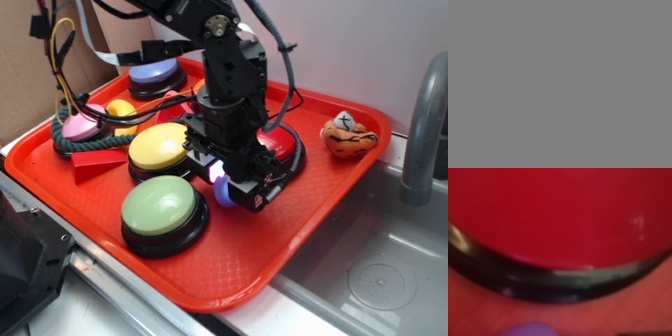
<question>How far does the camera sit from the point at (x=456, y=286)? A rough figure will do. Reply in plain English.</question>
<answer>3 inches or so.</answer>
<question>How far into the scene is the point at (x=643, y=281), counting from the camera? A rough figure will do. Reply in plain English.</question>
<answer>Roughly 3 inches.</answer>
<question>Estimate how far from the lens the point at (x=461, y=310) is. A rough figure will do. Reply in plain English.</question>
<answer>3 inches, roughly.</answer>
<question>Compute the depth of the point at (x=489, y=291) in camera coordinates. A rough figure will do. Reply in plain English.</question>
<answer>Close to 3 inches.</answer>
